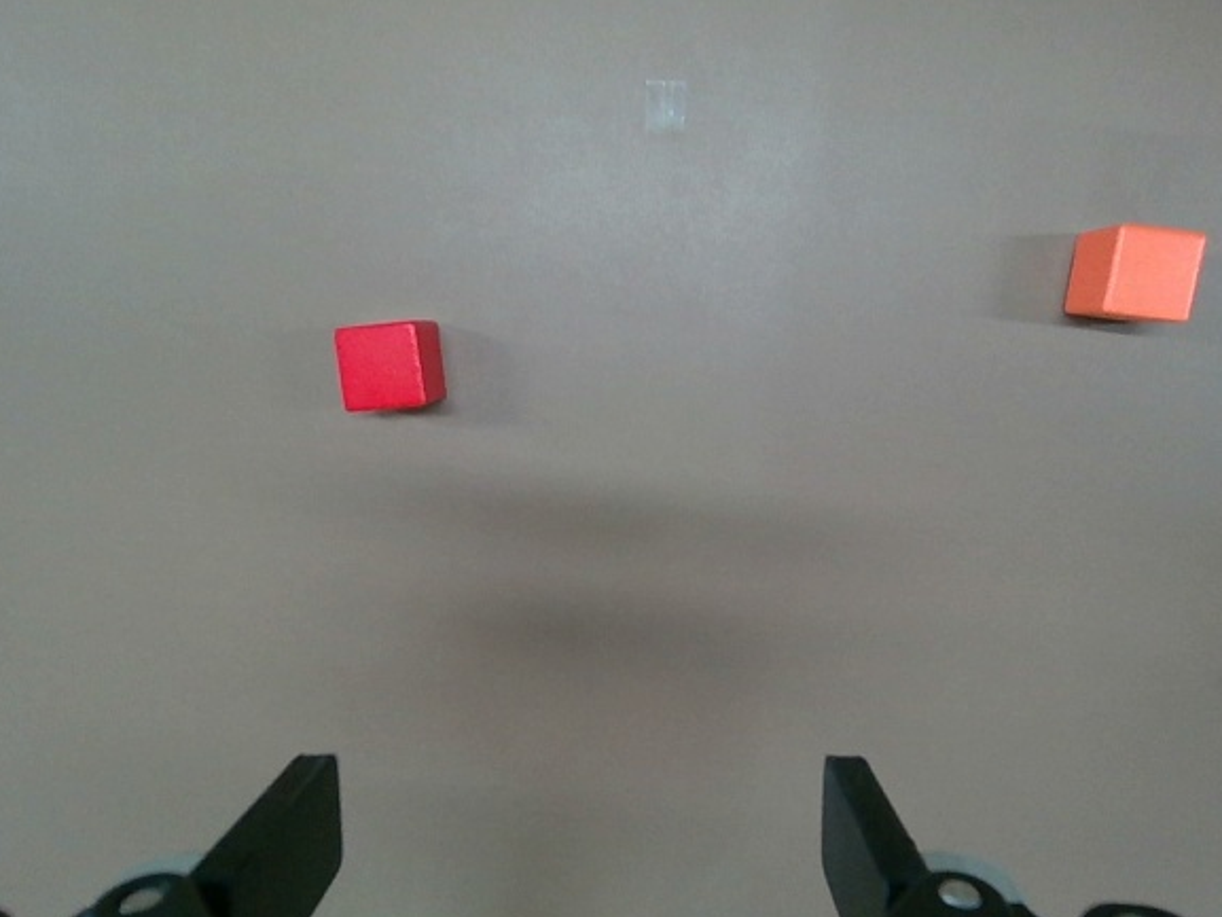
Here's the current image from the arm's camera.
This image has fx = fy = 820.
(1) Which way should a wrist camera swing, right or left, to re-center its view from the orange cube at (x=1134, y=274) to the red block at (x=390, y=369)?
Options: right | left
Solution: left
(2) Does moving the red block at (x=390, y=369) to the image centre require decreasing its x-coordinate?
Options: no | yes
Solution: no
